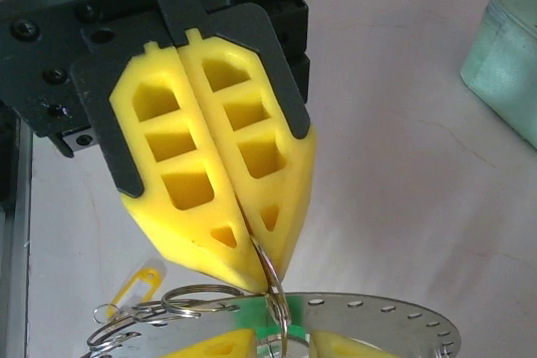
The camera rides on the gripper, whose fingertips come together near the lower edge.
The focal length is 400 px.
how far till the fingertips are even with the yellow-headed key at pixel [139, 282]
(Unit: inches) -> 6.8 in.
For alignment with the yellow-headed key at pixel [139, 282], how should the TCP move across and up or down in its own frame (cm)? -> Go 11.1 cm to the left and 11.5 cm down.
